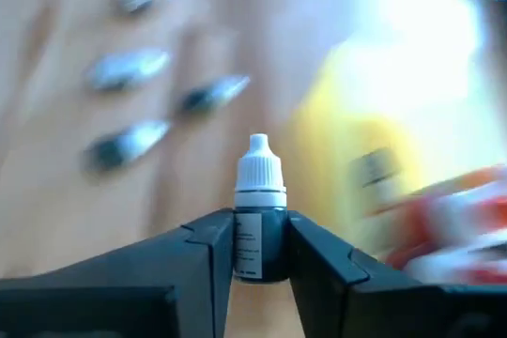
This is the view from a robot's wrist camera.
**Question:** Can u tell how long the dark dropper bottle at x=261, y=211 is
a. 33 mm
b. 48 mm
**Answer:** b

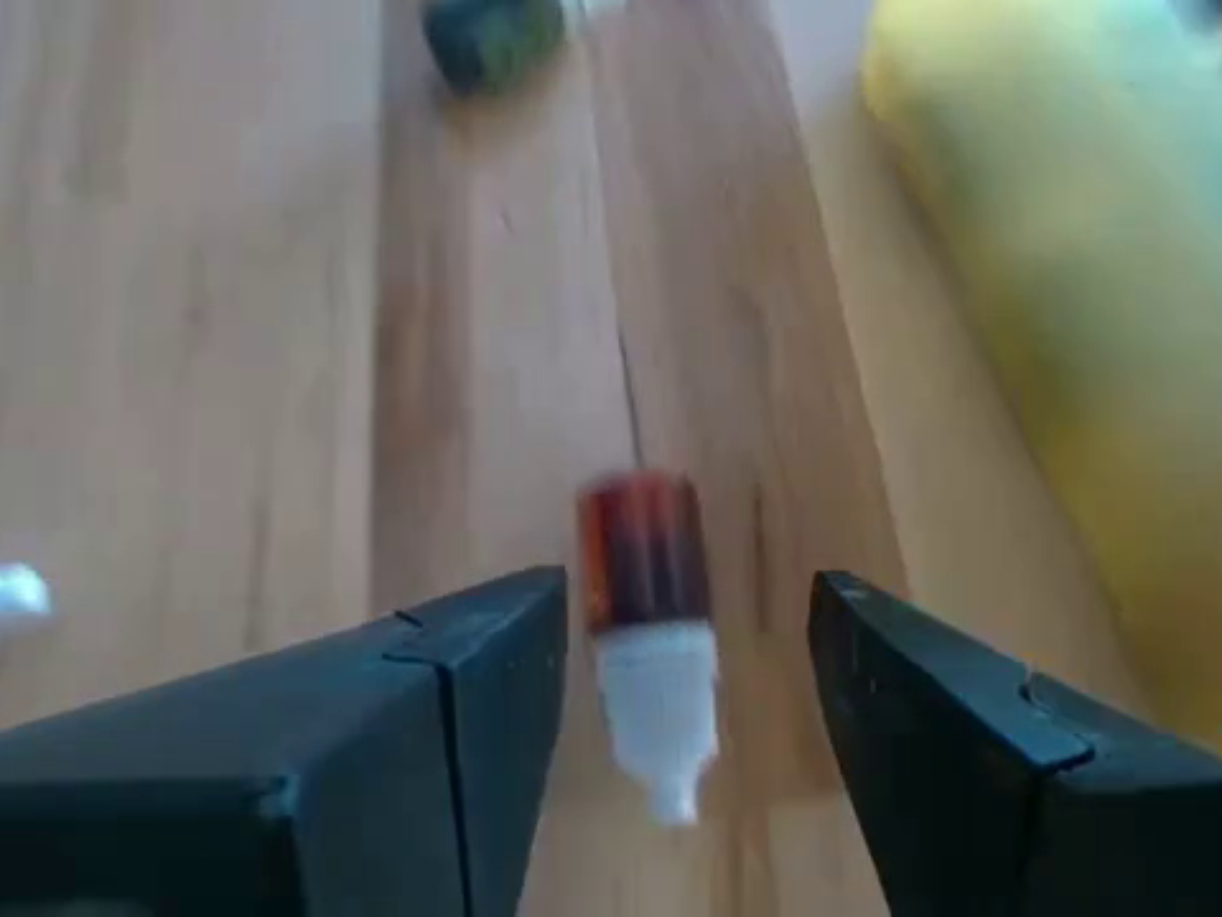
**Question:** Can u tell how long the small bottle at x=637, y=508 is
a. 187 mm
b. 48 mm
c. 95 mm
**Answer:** b

